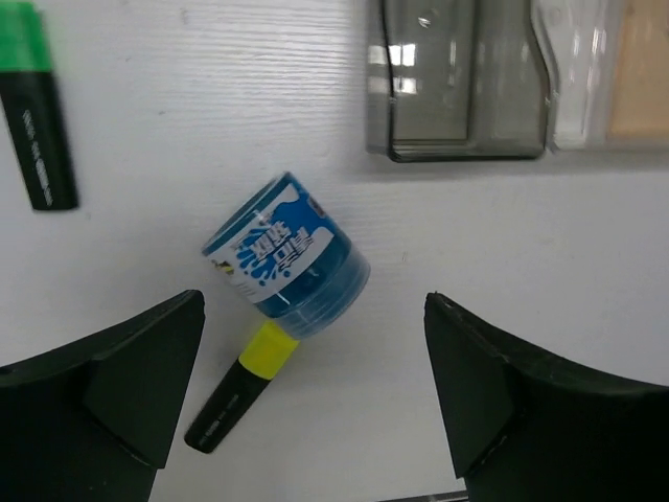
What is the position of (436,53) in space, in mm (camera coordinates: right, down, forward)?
(65, -119, 241)

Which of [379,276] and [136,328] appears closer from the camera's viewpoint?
[136,328]

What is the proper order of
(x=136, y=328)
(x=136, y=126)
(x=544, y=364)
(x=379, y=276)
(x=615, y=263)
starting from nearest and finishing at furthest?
(x=544, y=364) < (x=136, y=328) < (x=136, y=126) < (x=379, y=276) < (x=615, y=263)

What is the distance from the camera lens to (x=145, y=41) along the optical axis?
0.222 metres

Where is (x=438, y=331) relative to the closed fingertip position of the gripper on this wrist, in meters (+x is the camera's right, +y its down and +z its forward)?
(0.041, 0.007, -0.019)

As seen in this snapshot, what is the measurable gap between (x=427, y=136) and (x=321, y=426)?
0.215 metres

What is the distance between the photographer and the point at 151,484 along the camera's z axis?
0.110 m

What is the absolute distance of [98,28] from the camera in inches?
8.54

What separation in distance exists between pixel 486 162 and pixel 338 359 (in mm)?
165

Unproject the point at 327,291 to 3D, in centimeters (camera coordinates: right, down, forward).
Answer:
(0.1, 1.8, 20.8)

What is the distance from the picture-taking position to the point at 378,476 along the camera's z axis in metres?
0.319

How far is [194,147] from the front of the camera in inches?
9.41

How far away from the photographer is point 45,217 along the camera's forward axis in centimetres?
23.8

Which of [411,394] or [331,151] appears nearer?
[331,151]

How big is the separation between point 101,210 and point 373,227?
6.51 inches

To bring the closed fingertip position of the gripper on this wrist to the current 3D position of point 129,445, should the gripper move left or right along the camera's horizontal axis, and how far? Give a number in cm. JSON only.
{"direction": "left", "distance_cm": 4.2}

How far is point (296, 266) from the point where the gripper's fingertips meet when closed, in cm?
5.3

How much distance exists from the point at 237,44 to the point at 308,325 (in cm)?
16.0

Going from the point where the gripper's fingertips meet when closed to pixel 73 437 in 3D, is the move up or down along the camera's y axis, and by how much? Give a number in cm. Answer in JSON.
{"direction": "down", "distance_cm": 1.7}

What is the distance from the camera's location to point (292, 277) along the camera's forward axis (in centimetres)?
20.1

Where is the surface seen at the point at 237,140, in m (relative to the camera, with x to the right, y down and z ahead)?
(-0.052, -0.067, 0.241)

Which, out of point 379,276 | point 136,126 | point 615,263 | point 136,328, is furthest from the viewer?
point 615,263

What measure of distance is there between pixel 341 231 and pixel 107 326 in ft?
0.535

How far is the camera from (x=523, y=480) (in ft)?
0.249

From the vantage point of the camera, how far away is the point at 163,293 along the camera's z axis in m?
0.259

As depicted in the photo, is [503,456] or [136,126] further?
[136,126]

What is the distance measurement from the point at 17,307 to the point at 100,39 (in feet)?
0.546
